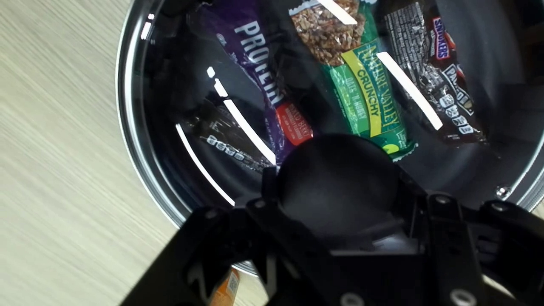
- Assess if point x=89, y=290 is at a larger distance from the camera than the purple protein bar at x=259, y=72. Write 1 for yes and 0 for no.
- 1
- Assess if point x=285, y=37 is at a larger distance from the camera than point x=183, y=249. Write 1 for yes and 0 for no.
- 1
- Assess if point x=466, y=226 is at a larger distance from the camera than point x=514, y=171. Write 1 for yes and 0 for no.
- 0
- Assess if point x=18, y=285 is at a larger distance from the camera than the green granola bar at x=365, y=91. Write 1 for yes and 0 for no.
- 1
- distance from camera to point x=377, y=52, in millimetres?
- That's 208 millimetres.
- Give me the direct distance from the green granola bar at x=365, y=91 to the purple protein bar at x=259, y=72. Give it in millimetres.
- I get 75 millimetres.
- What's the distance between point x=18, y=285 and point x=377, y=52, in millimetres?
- That's roughly 545 millimetres.
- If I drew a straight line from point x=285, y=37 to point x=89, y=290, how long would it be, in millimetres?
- My estimate is 415 millimetres.
